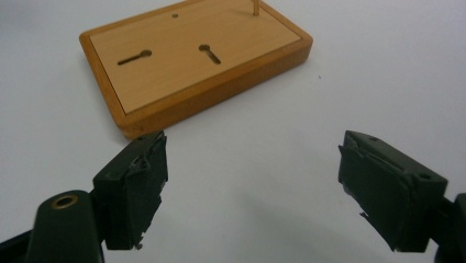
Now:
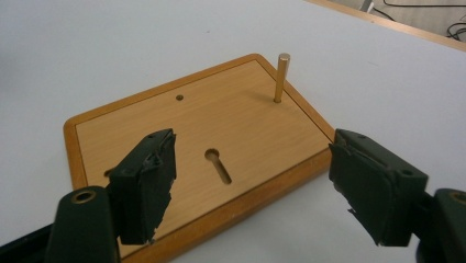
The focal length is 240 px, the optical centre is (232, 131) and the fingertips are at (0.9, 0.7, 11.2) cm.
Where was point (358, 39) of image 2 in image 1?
out of view
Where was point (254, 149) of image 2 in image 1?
[238, 43]
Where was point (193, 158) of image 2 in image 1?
[189, 51]
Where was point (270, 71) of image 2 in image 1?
out of view
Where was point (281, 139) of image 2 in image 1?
[260, 37]
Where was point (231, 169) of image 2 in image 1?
[220, 55]
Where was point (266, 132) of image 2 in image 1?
[247, 33]
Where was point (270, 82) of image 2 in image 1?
[250, 2]
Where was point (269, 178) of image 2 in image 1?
[251, 59]
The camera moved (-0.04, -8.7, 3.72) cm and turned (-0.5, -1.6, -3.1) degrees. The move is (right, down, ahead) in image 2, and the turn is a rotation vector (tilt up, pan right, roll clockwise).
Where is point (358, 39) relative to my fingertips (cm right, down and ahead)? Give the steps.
In image 1: out of view, so can't triangulate
Depth ≈ 27.4 cm
Right of the camera ≈ 14.6 cm
Down from the camera ≈ -10.6 cm
From the fingertips = (right, down, depth) - fingertips = (14.6, -10.6, 27.4) - (0.9, 0.7, 11.2) = (13.7, -11.3, 16.2) cm
Between the fingers? no
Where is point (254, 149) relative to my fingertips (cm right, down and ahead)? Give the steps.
In image 1: (238, 43)
Lens distortion: small
Without the rotation = (238, 43) rotated by (0.5, 1.6, 3.1) degrees = (250, 41)
Shift in y = 41 - 149 = -108 px
Pixels from centre = 41 - 131 = -90 px
Depth = (focal length * move down - pixels from centre * move ahead) / shift = (240 * (-8.7) - (-90) * 3.72) / (-108) = (-2088 - (-334.8)) / (-108) = -1753.2 / (-108) = 16.2 cm
Right of the camera = (x - centre x) * depth / focal length = (254 - 232) * 16.2 / 240 = 1.5 cm
Down from the camera = (y - centre y) * depth / focal length = (149 - 131) * 16.2 / 240 = 1.2 cm
From the fingertips = (right, down, depth) - fingertips = (1.5, 1.2, 16.2) - (0.9, 0.7, 11.2) = (0.6, 0.5, 5.0) cm
Between the fingers? no
